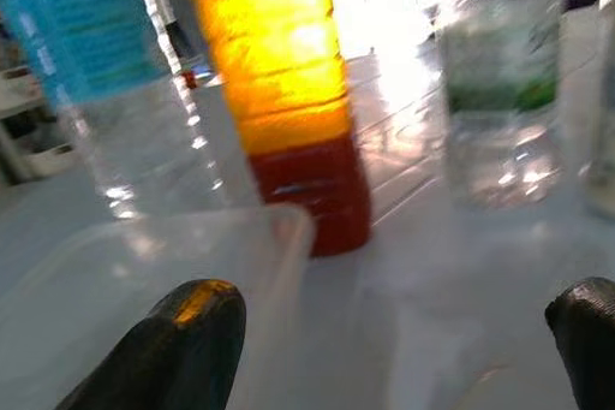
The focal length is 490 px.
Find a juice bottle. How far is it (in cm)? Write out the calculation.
Pixel: (285, 100)
Edges: (237, 128), (349, 106)
Size in pixels = √((349 − 237)² + (128 − 106)²) = 114 px
Physical size ≈ 5.3 cm
Depth = focal length × physical size ÷ size in pixels = 490 × 5.3 ÷ 114 = 22.8 cm
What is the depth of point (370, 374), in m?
0.173
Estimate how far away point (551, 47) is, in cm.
21.2
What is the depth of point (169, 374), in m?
0.067
